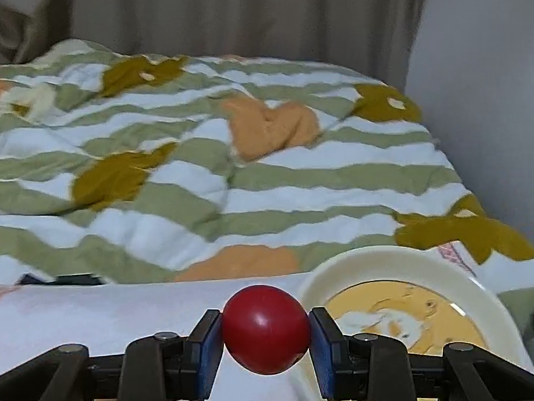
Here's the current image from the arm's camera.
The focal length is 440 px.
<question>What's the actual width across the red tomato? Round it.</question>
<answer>About 3 centimeters</answer>
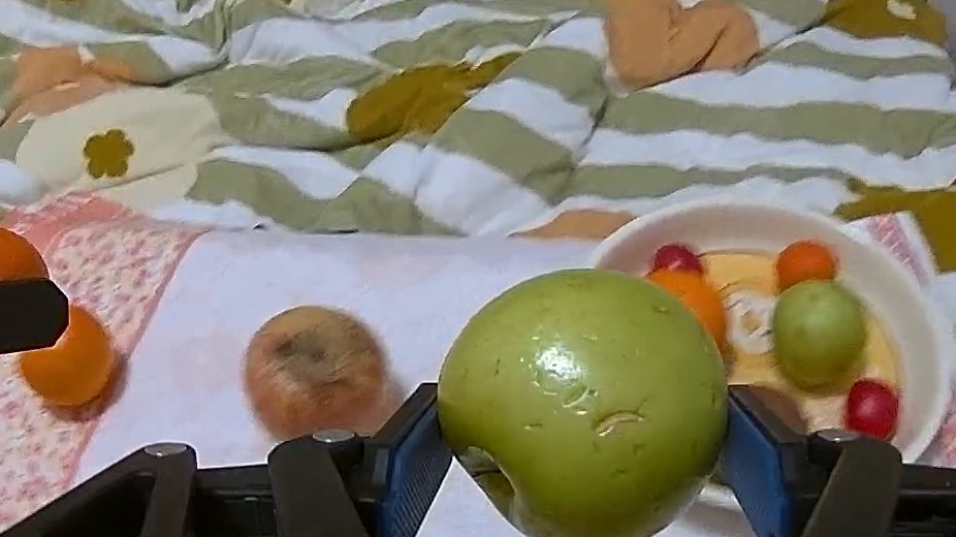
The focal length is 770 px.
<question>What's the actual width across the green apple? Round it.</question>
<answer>About 5 centimeters</answer>
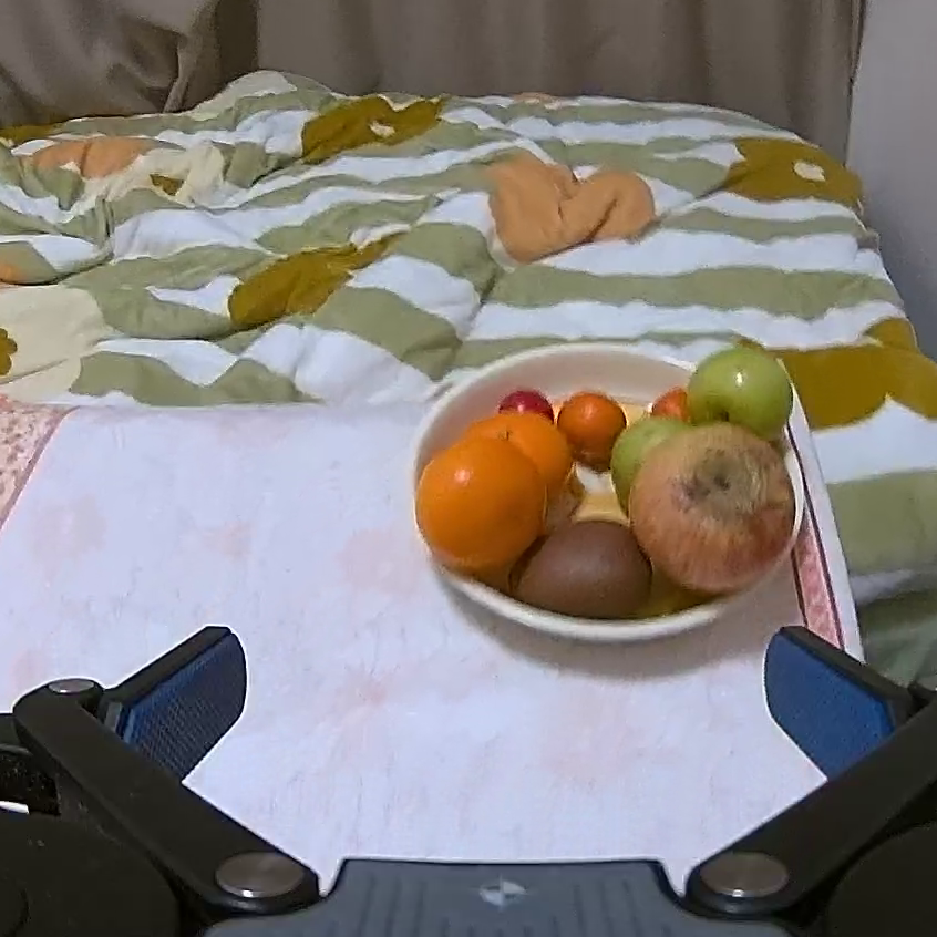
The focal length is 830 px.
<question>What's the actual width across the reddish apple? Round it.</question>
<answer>About 7 centimeters</answer>
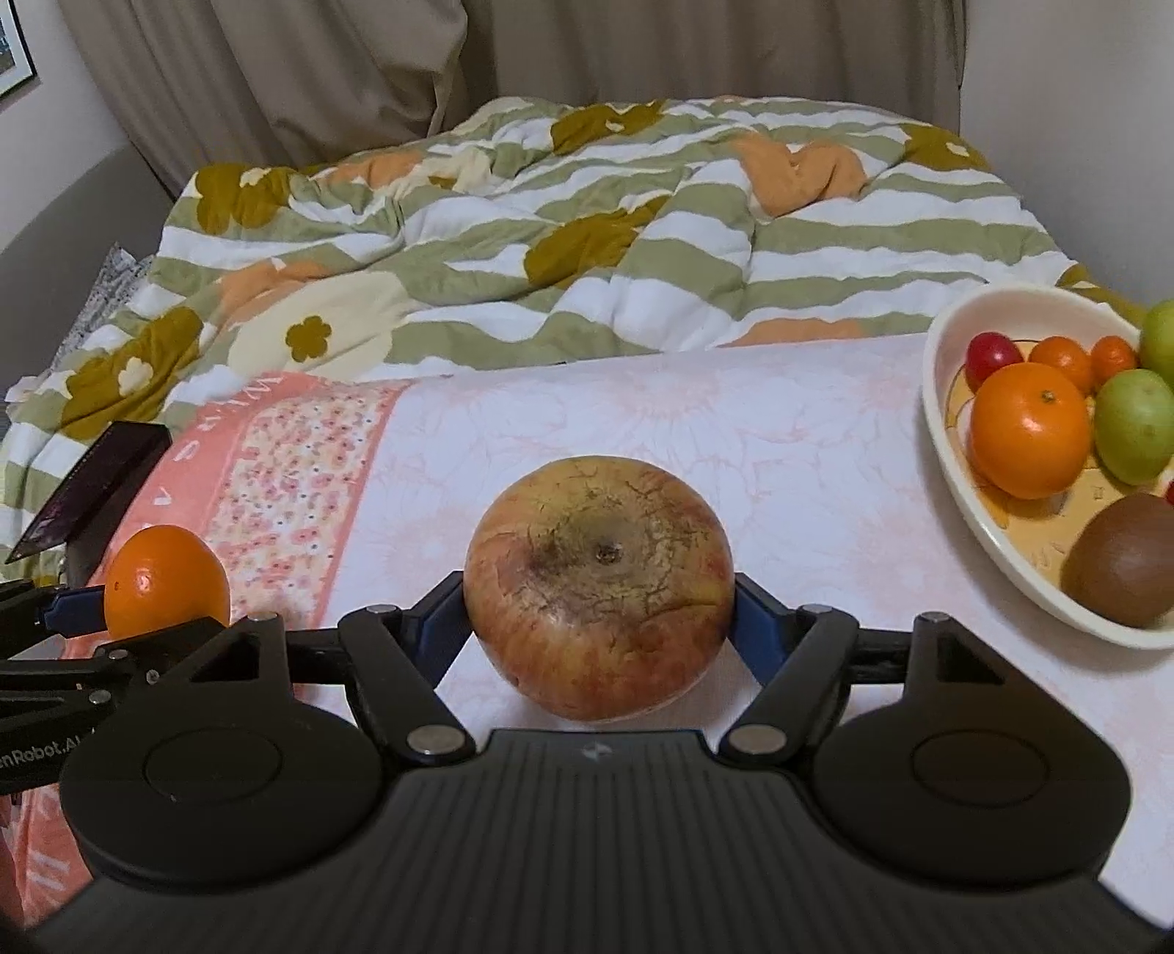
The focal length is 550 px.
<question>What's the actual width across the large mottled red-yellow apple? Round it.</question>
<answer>About 6 centimeters</answer>
